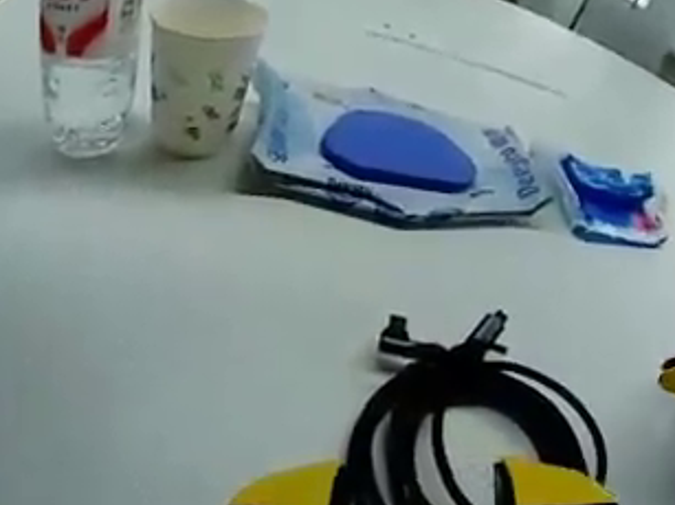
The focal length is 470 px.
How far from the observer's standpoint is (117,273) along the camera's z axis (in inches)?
7.76

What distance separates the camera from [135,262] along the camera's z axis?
0.667ft

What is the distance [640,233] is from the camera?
346 millimetres

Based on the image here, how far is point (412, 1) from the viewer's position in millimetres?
684

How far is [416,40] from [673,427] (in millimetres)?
499

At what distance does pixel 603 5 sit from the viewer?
168.0 cm

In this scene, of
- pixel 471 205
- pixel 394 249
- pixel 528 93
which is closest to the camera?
pixel 394 249

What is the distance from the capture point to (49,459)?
0.13 meters

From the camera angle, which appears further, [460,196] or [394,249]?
[460,196]

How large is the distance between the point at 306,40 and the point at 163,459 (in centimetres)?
40.3

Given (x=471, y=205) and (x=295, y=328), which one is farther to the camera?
(x=471, y=205)

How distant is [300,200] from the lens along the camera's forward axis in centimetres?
26.2

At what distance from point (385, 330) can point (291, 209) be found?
0.301 feet

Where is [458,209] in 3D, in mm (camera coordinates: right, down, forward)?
(74, -27, 278)

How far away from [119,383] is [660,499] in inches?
10.40

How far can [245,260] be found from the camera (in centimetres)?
22.2

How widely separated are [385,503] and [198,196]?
0.581 ft

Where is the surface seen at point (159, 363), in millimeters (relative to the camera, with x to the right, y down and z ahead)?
(-73, 43, 174)

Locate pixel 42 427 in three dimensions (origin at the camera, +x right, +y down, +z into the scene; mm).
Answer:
(-115, 63, 141)

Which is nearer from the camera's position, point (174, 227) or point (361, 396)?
point (361, 396)

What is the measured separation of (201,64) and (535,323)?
0.741 feet

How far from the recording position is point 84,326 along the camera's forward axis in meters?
0.17

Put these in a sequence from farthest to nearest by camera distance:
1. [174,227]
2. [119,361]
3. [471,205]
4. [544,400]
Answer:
[471,205]
[174,227]
[544,400]
[119,361]
